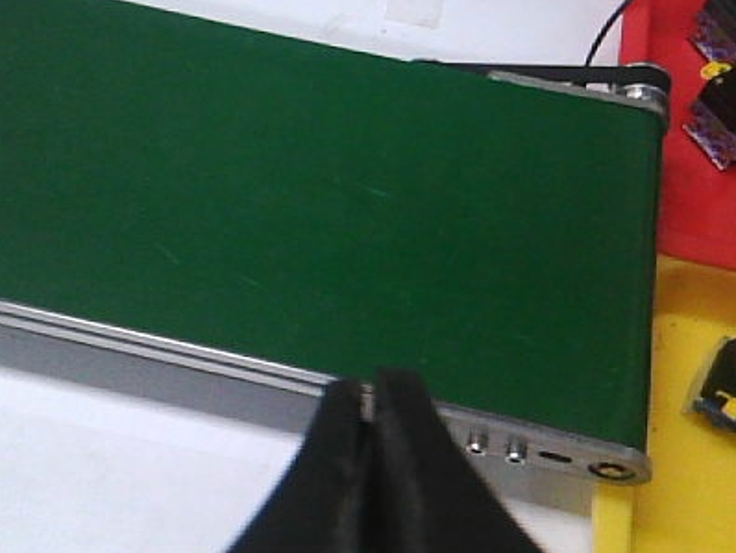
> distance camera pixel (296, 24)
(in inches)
19.2
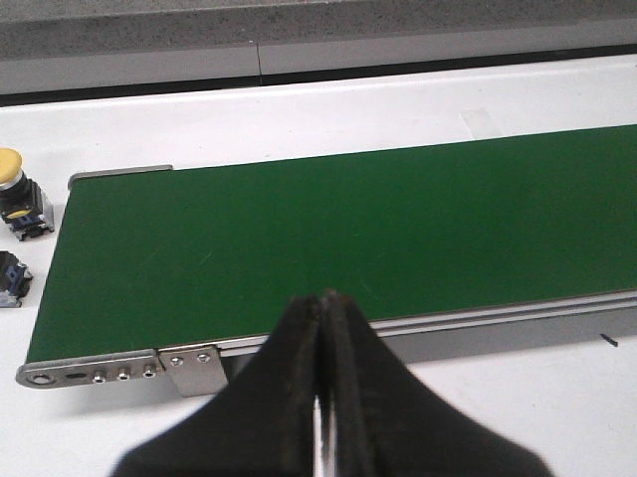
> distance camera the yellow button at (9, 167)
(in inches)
14.8
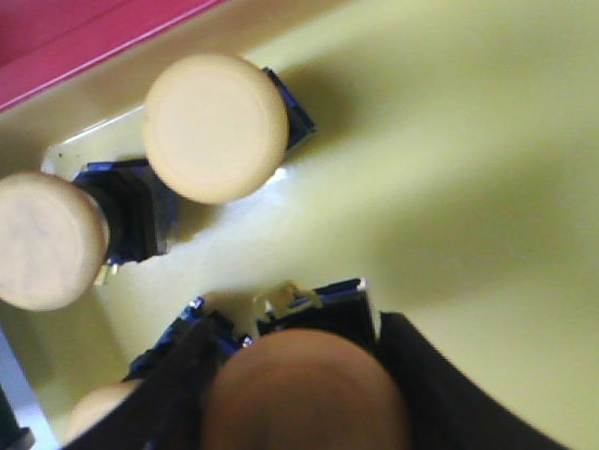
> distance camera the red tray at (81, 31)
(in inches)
7.2
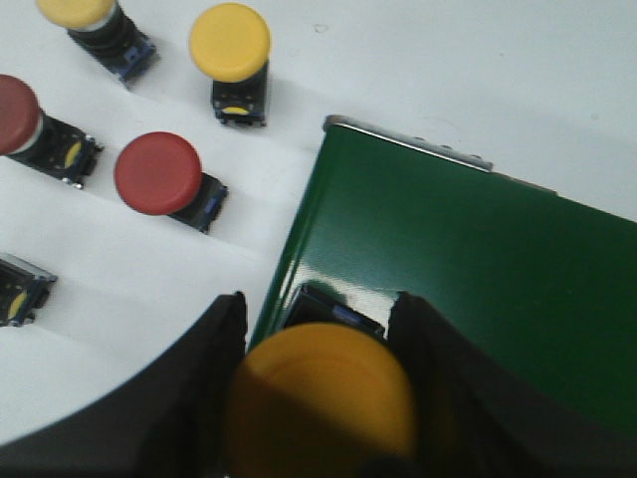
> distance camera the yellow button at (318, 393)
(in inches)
3.7
